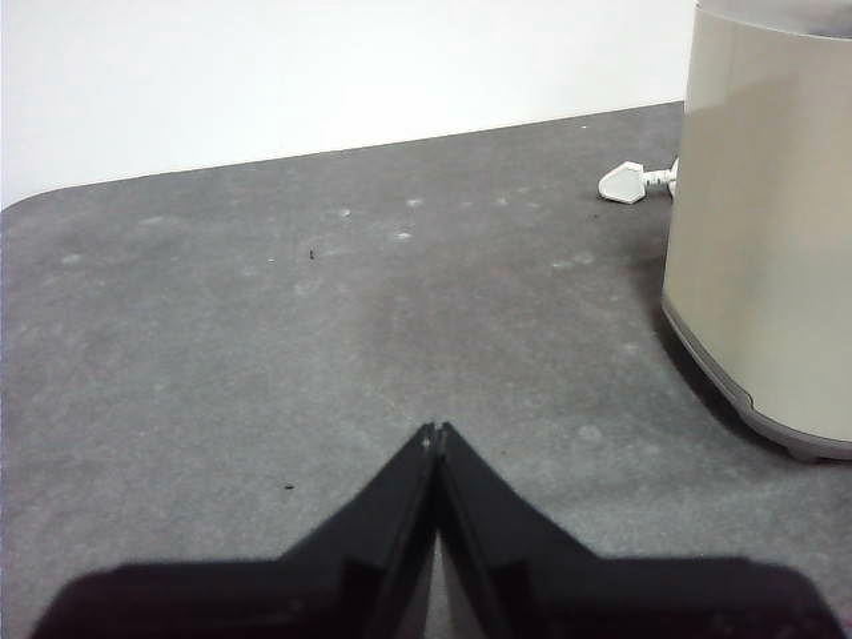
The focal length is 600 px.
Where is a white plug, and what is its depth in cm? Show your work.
Pixel: (626, 180)
Opposite edges: (637, 163), (640, 200)
Size in pixels = √((640 − 637)² + (200 − 163)²) = 37 px
Actual size ≈ 3.0 cm
Depth = focal length × actual size / size in pixels = 600 × 3.0 / 37 = 48.6 cm
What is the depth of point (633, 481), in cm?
26.6
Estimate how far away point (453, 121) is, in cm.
70.9
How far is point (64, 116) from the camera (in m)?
0.646
